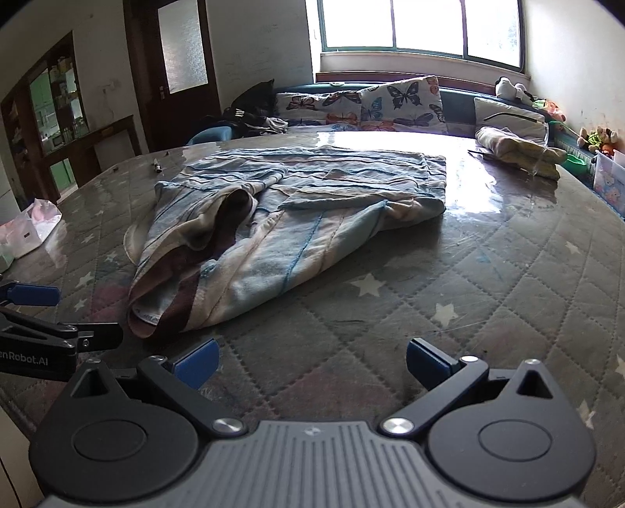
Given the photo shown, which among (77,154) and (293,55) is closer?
(293,55)

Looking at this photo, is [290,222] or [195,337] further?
[290,222]

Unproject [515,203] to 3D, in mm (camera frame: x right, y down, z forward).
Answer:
(259, -87, 298)

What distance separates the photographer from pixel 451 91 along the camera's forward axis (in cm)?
154.6

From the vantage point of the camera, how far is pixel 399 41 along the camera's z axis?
1.983m

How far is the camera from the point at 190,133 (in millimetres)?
2275

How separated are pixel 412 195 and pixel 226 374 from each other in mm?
217

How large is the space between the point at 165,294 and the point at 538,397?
240 mm

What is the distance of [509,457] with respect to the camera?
1.50 inches

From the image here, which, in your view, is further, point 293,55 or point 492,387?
point 293,55

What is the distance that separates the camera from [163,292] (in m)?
0.211

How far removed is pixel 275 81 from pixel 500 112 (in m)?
1.636

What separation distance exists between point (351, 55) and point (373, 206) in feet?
8.595

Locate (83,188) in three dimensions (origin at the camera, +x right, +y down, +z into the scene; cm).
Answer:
(-60.7, -22.0, 57.0)

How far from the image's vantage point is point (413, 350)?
12.2cm

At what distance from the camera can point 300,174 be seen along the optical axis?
0.399m

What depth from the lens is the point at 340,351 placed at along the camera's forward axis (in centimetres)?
16.9

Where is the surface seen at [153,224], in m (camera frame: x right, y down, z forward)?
(-0.185, -0.054, 0.300)

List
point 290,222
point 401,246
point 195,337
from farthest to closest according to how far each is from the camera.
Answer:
point 290,222 > point 401,246 > point 195,337

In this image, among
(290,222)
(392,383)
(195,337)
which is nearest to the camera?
(392,383)

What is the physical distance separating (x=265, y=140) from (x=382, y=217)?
0.469 m

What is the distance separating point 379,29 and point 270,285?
2929mm

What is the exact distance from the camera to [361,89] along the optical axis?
1705 millimetres
